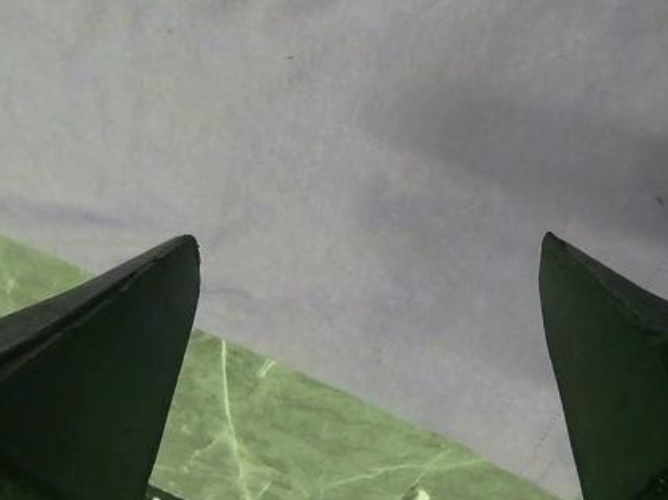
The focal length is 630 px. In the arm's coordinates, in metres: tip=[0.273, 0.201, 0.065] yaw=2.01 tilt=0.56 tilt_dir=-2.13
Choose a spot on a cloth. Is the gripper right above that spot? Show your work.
Cloth: pixel (369, 42)
Going straight down, the gripper lands at: (429, 168)
Error right in the image ~ -0.018 m
Error up in the image ~ 0.038 m
Image right, in the arm's axes = (cos(yaw), sin(yaw)) = (cos(2.01), sin(2.01)) = (-0.425, 0.905)
Image up, in the arm's axes = (-sin(yaw), cos(yaw)) = (-0.905, -0.425)
Move = error right * image right + error up * image up = -0.018 * (-0.425, 0.905) + 0.038 * (-0.905, -0.425) = (-0.027, -0.032) m
Goal = tip + move = (0.273, 0.201) + (-0.027, -0.032) = (0.246, 0.169) m
Distance to move = sqrt((-0.027)**2 + (-0.032)**2) = 0.042 m
Lined up (within 0.02 m)? 0.042 >= 0.02, so no
